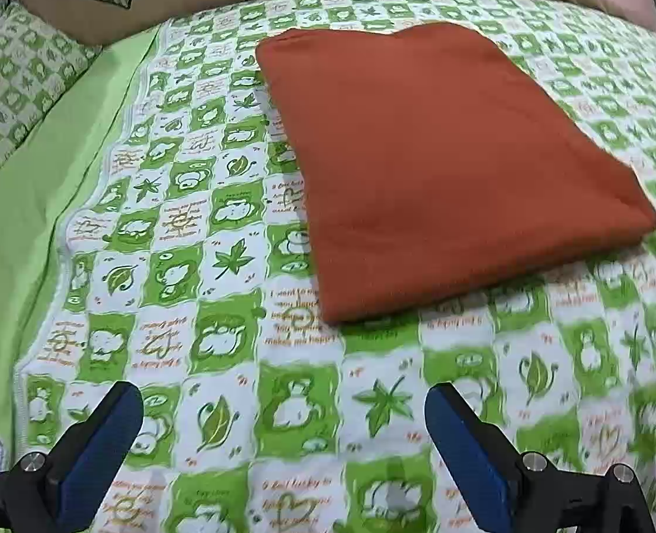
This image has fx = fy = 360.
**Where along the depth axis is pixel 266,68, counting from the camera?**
Around 0.328 m.

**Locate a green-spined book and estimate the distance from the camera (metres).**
There isn't a green-spined book in this view.

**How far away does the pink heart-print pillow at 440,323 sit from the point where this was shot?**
The camera can't see the pink heart-print pillow from here.

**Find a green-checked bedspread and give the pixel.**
232,359

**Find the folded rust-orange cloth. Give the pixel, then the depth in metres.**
444,165, 0.217 m

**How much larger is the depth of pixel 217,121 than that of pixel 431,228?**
0.133 m farther.

